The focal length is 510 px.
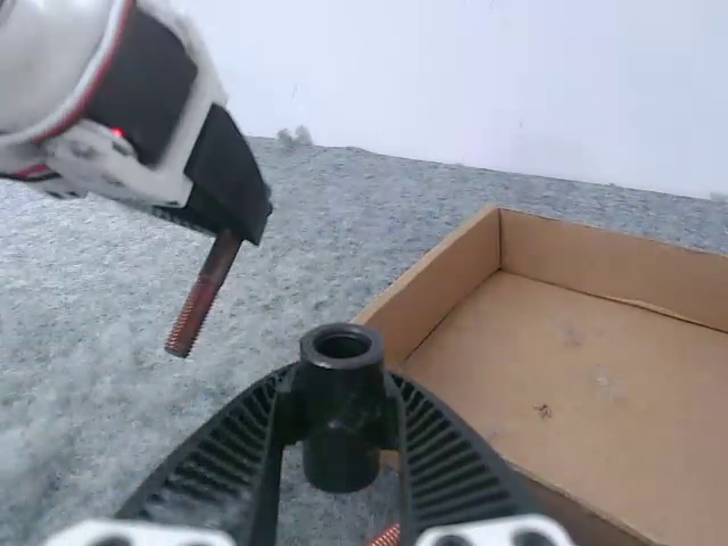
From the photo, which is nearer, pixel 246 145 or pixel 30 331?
pixel 246 145

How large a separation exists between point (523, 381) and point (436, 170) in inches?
9.58

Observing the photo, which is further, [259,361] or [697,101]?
[697,101]

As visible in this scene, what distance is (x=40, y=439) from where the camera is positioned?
217 millimetres

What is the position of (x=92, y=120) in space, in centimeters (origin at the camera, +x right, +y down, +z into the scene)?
(-6.3, -3.4, 11.4)

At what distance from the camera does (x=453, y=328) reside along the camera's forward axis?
0.846ft

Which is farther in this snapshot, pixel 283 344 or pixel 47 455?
pixel 283 344

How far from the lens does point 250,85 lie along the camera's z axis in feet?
1.66

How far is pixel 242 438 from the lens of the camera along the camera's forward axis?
96mm

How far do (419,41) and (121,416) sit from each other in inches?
13.25

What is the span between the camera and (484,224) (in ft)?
0.90

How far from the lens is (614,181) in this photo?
0.39 meters

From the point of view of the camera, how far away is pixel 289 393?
11.3cm

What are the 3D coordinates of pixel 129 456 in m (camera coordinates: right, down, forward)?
(-0.100, 0.074, 0.208)

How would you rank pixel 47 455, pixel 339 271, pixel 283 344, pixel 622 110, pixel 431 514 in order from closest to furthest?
pixel 431 514 → pixel 47 455 → pixel 283 344 → pixel 339 271 → pixel 622 110

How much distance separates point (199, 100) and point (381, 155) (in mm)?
337

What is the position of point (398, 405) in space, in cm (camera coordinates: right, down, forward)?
(0.5, 2.8, 10.8)

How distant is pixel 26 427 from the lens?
223 mm

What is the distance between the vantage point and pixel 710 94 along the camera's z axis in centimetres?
33.0

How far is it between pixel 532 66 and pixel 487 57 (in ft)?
0.11

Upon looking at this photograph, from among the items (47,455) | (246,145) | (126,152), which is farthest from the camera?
(47,455)

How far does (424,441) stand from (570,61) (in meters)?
0.34

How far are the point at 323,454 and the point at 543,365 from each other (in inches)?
5.78
